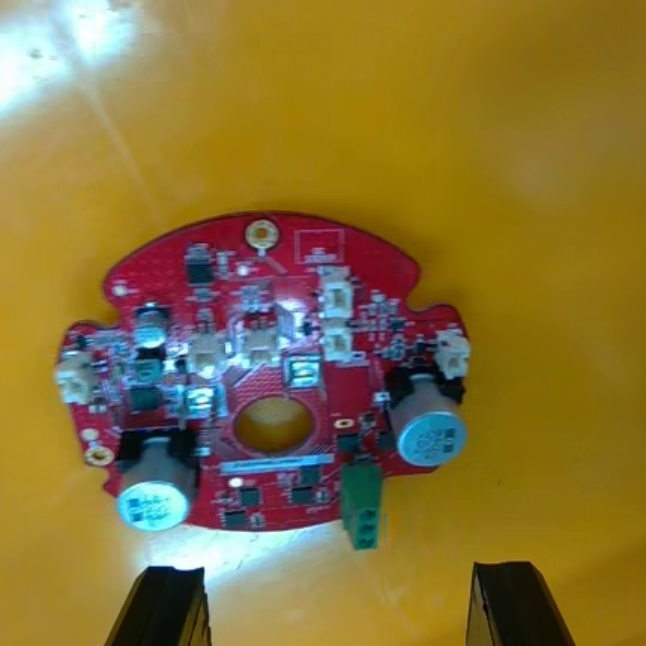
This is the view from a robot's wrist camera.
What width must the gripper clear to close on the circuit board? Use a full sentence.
Measured across, the circuit board comes to 3.5 in.

